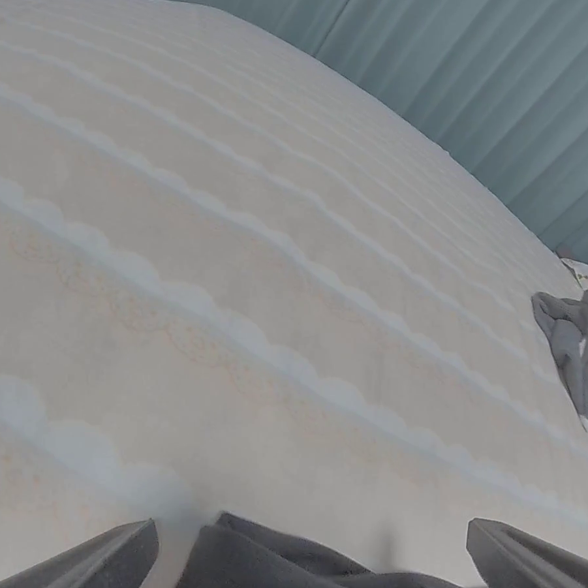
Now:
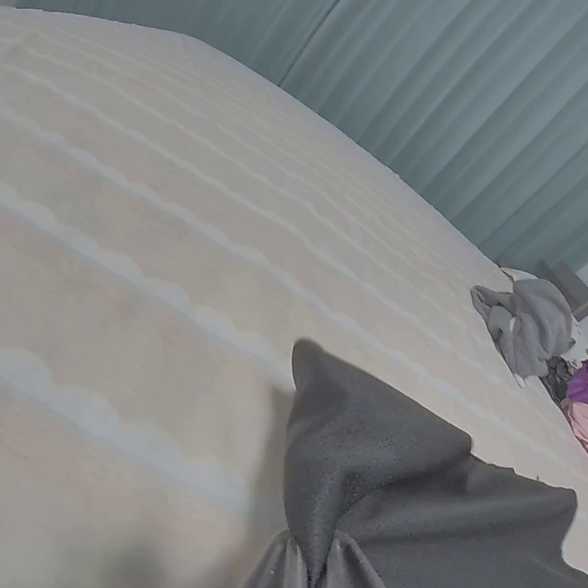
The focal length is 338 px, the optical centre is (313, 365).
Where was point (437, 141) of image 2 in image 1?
[492, 115]
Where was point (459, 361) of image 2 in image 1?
[514, 419]
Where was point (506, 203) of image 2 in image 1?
[568, 186]
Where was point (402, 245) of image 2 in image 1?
[450, 242]
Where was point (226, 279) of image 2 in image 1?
[131, 353]
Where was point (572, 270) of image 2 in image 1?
out of view
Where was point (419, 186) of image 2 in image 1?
[473, 165]
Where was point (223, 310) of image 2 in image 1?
[110, 419]
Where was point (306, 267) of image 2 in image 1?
[290, 302]
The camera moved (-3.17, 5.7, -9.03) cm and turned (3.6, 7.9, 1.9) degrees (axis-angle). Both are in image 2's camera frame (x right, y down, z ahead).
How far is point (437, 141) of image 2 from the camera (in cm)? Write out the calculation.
Same point in image 1: (492, 115)
Lens distortion: too large to triangulate
Depth ≈ 124.9 cm
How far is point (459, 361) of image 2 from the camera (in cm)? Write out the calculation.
Same point in image 1: (514, 419)
Lens distortion: too large to triangulate
Depth ≈ 34.8 cm
